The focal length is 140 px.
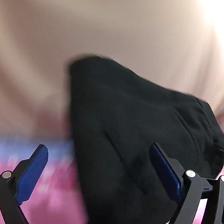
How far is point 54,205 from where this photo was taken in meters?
0.278

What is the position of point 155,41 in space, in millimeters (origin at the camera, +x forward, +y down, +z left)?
(330, -192, -126)

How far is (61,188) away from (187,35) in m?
0.614

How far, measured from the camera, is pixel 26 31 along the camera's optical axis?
221mm

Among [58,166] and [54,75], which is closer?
[54,75]

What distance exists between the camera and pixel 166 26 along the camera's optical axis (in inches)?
12.08

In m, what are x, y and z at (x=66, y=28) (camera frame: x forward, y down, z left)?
(0.245, -0.182, 0.096)

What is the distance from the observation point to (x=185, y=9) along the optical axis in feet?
0.917

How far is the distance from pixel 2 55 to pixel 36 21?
126 mm

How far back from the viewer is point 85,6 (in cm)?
22.3

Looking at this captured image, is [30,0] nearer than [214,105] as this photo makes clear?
Yes

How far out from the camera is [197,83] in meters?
0.501

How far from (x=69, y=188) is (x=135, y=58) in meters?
0.412

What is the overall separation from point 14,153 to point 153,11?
0.632 meters

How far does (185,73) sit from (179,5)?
0.248 metres

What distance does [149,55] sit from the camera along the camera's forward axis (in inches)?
13.98

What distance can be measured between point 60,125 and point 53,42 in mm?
277

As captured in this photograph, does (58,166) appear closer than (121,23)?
No

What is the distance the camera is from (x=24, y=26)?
21.3 centimetres

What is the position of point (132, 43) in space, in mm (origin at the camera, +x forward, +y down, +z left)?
(315, -173, -56)

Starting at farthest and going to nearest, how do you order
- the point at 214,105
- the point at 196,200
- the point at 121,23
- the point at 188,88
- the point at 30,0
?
the point at 214,105 → the point at 188,88 → the point at 121,23 → the point at 30,0 → the point at 196,200

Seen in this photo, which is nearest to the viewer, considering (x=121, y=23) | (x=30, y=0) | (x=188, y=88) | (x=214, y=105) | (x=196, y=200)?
(x=196, y=200)

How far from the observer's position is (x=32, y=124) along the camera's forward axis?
0.422 meters
